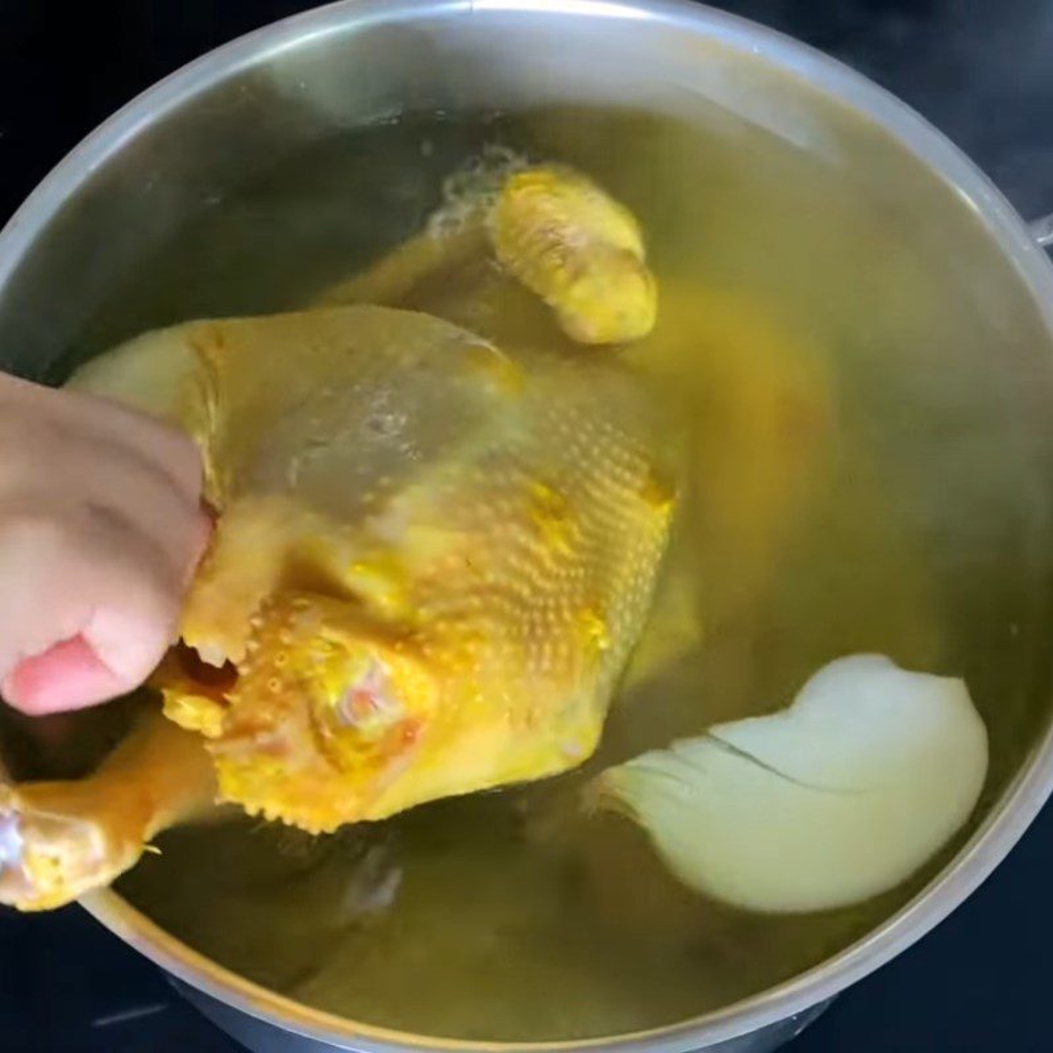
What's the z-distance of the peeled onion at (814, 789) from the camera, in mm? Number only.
584

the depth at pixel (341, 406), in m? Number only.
0.557

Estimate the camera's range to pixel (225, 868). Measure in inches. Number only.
22.8

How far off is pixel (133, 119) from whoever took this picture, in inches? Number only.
24.5

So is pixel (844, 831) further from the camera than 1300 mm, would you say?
no

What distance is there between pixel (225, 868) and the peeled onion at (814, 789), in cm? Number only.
13.6

